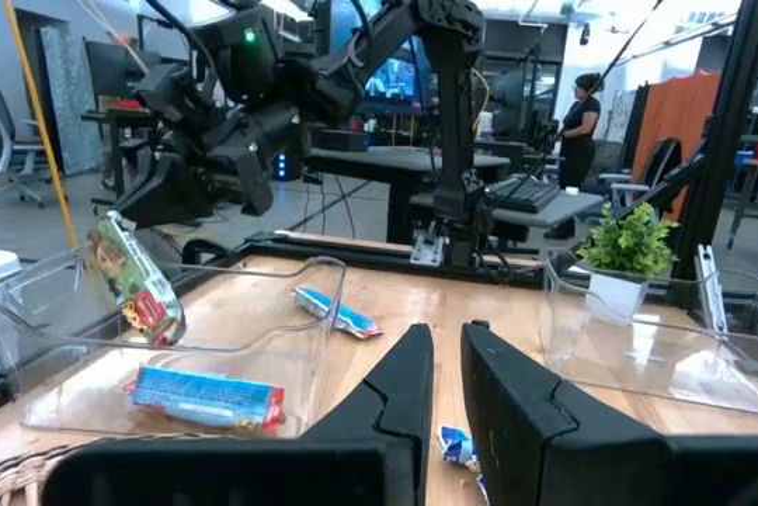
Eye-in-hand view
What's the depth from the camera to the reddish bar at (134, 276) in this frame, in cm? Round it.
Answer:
about 34 cm
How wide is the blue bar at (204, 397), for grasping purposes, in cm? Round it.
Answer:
about 4 cm
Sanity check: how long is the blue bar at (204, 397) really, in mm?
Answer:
about 116 mm
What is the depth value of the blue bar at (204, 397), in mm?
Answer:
about 360 mm
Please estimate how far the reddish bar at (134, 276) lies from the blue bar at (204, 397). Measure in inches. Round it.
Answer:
about 4 in
